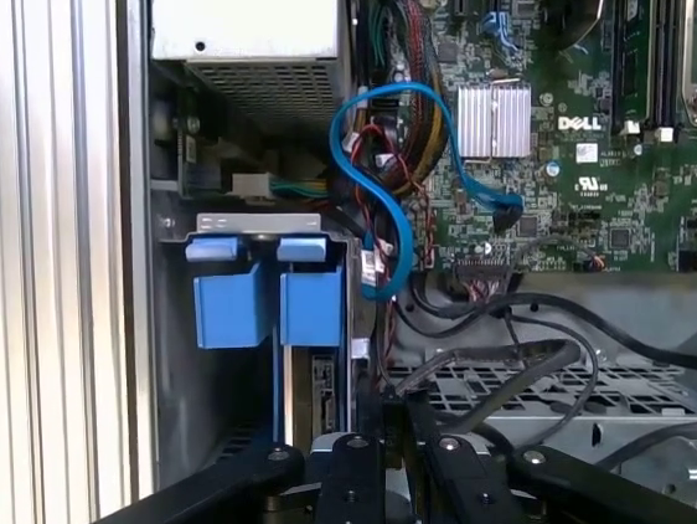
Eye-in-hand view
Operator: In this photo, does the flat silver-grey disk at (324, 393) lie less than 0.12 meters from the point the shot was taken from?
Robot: No.
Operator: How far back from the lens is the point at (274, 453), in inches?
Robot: 4.1 inches or so.
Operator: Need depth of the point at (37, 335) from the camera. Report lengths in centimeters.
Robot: Somewhere near 33.8 centimeters.
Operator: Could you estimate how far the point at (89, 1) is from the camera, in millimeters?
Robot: I'd estimate 325 millimeters.
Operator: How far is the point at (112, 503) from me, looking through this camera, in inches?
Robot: Its depth is about 13.5 inches.
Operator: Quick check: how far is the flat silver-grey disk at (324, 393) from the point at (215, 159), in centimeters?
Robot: Close to 10.4 centimeters.
